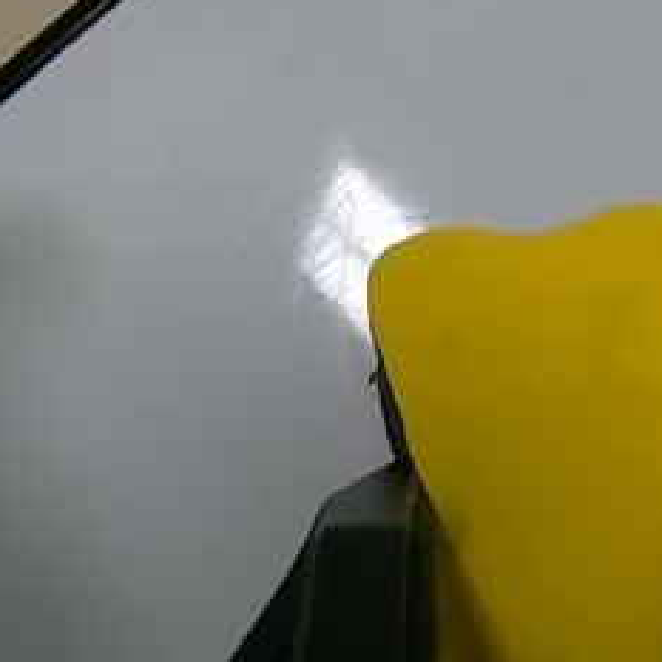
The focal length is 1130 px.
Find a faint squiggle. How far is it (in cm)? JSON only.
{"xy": [339, 225], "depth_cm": 13.1}
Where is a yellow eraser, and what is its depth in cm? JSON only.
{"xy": [566, 453], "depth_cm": 9.4}
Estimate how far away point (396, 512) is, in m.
0.087
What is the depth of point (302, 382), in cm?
12.5
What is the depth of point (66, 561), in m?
0.122
